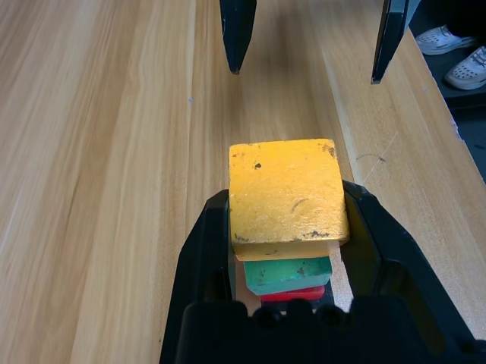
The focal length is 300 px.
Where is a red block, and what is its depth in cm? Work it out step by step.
Location: (316, 292)
Endpoints: (262, 301), (323, 292)
Span in pixels = sqrt((323 - 262)^2 + (301 - 292)^2) = 62 px
Real span: about 3.6 cm
Distance = focal length * real span / span in pixels = 300 * 3.6 / 62 = 17.4 cm
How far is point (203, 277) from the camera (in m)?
0.08
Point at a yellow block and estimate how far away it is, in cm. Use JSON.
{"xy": [287, 208], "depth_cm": 10.1}
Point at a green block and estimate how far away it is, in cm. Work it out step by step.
Location: (269, 277)
Endpoints: (246, 279), (331, 273)
Span in pixels = sqrt((331 - 246)^2 + (279 - 273)^2) = 85 px
Real span: about 3.9 cm
Distance = focal length * real span / span in pixels = 300 * 3.9 / 85 = 13.8 cm
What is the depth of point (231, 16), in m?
0.16
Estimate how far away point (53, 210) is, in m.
0.27
